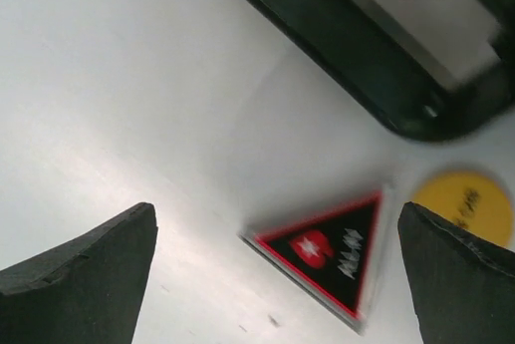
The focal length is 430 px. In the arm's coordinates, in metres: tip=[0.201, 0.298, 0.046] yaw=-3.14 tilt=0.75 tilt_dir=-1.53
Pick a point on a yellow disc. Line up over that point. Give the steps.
Yellow disc: at (462, 195)
Where the gripper would land: (281, 187)
Gap right in the picture ≈ 0.078 m
Gap up in the picture ≈ -0.003 m
Picture right, in the arm's axes = (cos(yaw), sin(yaw)) = (cos(-3.14), sin(-3.14)) = (-1.000, -0.002)
Picture up, in the arm's axes = (-sin(yaw), cos(yaw)) = (0.002, -1.000)
Move = gap right × picture right + gap up × picture up = 0.078 × (-1.000, -0.002) + (-0.003) × (0.002, -1.000) = (-0.078, 0.003) m
New position = tip + move = (0.201, 0.298) + (-0.078, 0.003) = (0.123, 0.301) m
Length of the move = √((-0.078)² + 0.003²) = 0.078 m
Lined up to begin with (within 0.02 m)? 0.078 ≥ 0.02, so no
